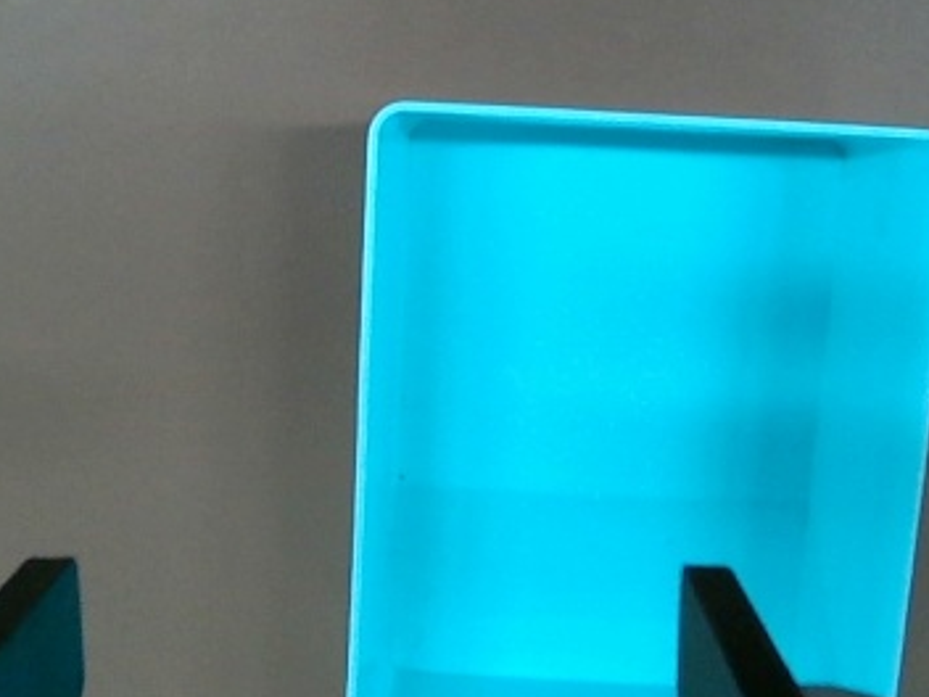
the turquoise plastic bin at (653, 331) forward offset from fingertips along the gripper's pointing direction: 354 millimeters.
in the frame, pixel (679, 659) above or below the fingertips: Below.
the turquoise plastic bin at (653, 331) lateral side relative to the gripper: Right.
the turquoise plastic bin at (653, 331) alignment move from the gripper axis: 114 millimeters right; 41 millimeters down.
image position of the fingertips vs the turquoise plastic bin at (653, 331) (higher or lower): Lower.
